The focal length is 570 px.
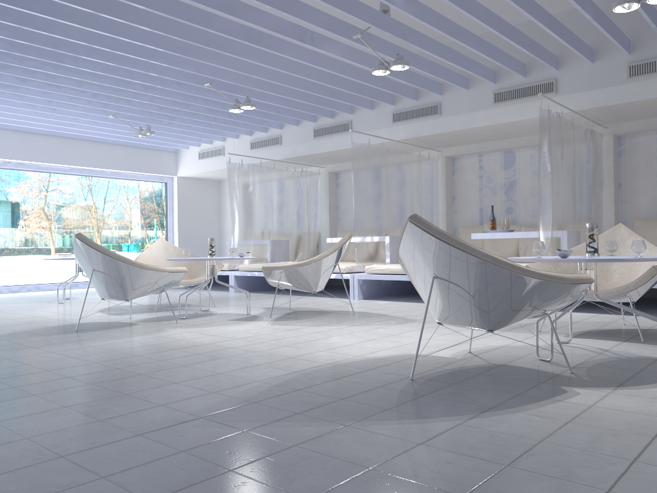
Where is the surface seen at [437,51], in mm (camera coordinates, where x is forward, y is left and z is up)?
(5534, -1064, 1894)

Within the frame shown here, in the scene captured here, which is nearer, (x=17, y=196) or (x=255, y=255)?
(x=255, y=255)

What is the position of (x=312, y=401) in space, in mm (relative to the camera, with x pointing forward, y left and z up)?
(2251, 65, -613)

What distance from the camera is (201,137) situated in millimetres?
9367

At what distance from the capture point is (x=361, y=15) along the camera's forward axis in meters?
4.62

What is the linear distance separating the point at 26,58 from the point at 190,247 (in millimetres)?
5550

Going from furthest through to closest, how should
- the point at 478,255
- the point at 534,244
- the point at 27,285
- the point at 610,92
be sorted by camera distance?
1. the point at 27,285
2. the point at 610,92
3. the point at 534,244
4. the point at 478,255

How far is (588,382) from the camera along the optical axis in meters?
2.49

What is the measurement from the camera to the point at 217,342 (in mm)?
3730

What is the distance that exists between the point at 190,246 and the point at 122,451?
30.9 ft

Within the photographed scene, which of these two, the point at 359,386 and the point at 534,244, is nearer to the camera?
the point at 359,386

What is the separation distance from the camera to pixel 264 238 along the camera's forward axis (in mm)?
8553

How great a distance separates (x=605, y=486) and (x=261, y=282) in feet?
23.6

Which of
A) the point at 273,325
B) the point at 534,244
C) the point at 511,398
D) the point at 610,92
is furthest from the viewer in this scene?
the point at 610,92

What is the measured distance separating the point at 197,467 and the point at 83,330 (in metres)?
3.22

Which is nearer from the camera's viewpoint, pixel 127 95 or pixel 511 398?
pixel 511 398

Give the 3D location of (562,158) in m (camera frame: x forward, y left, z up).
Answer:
(5.42, -2.23, 0.84)

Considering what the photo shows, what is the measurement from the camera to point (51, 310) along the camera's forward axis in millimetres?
5981

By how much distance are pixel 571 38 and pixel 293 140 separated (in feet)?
14.3

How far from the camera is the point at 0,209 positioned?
1001cm

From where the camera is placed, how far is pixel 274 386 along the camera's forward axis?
98.5 inches

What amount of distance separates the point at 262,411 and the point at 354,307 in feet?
12.2

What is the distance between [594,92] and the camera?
582 cm
